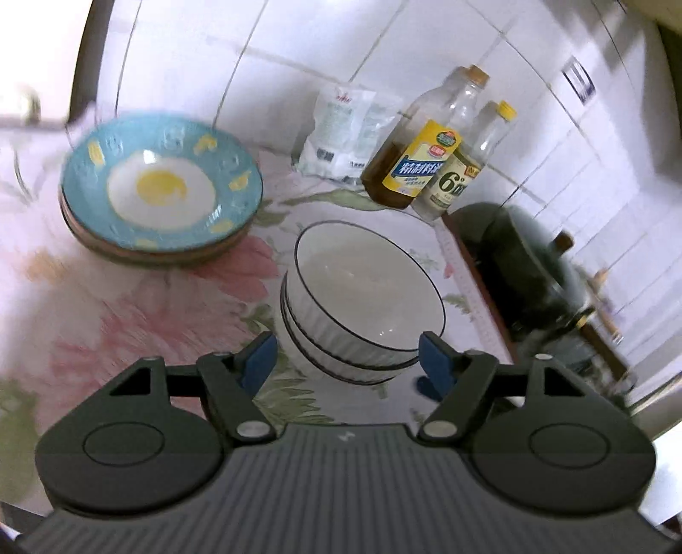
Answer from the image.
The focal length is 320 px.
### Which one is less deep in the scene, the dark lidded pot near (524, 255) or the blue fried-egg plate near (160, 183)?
The blue fried-egg plate

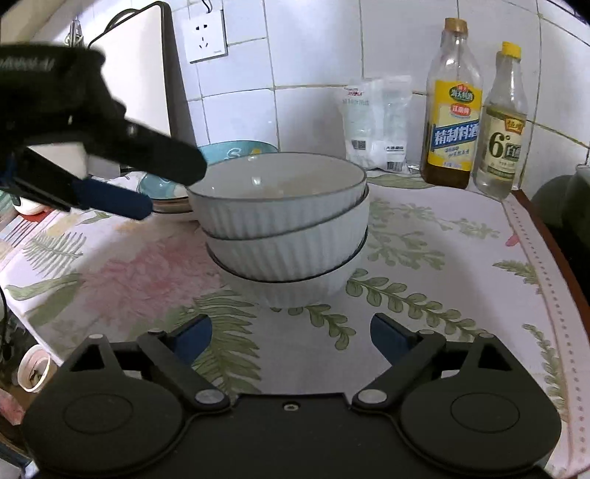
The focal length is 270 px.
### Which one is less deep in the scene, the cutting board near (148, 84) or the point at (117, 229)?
The point at (117, 229)

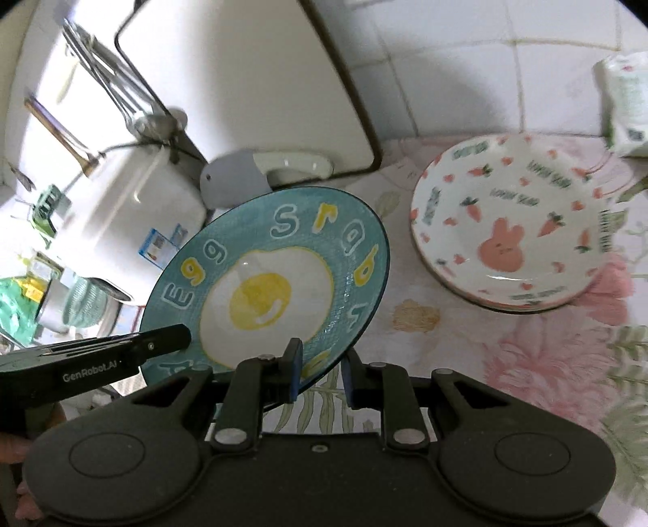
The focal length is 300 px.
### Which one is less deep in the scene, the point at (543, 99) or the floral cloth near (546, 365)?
The floral cloth near (546, 365)

